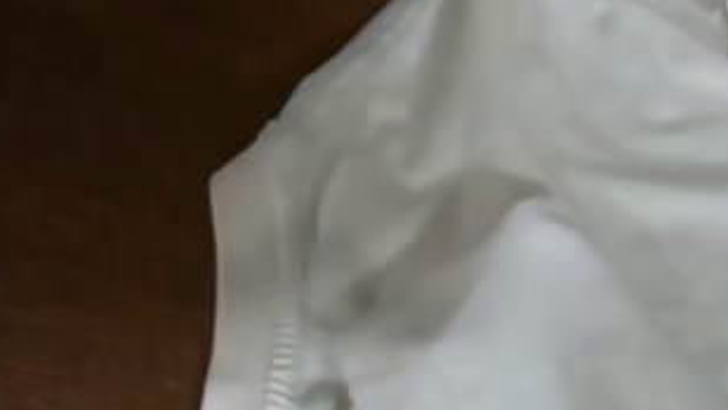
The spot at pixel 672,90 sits 9.0 inches from the camera.
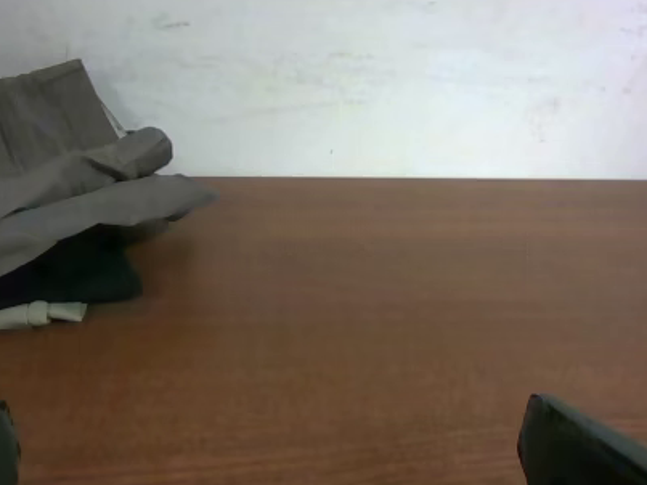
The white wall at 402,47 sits 23.0 inches from the camera.
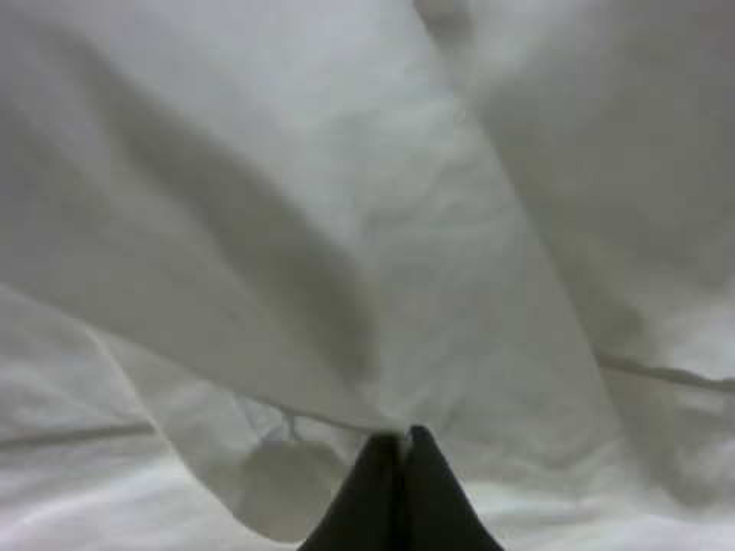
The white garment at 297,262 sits 3.8 inches from the camera.
